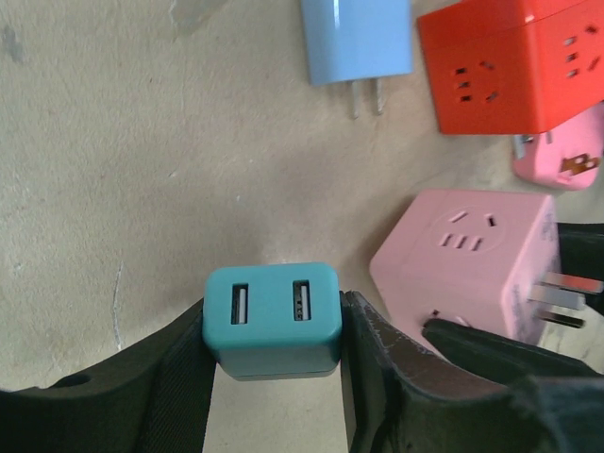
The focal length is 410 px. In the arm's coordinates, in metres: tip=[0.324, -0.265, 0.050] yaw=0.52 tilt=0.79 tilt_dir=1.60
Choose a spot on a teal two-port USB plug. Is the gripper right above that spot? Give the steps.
Teal two-port USB plug: pixel (272, 319)
Where the gripper would land: (285, 296)
Gap right in the image ≈ -0.017 m
Gap up in the image ≈ 0.005 m, ignoring height (the point only appears below the landing spot because of the viewpoint)
Image right, in the arm's axes = (cos(yaw), sin(yaw)) = (cos(0.52), sin(0.52)) = (0.868, 0.497)
Image up, in the arm's axes = (-sin(yaw), cos(yaw)) = (-0.497, 0.868)
Move = gap right · image right + gap up · image up = -0.017 · (0.868, 0.497) + 0.005 · (-0.497, 0.868) = (-0.017, -0.004) m
Goal = tip + move = (0.324, -0.265) + (-0.017, -0.004) = (0.307, -0.269) m
Distance to move = √((-0.017)² + (-0.004)²) = 0.017 m
Lined up (within 0.02 m)? 0.017 < 0.02, so yes
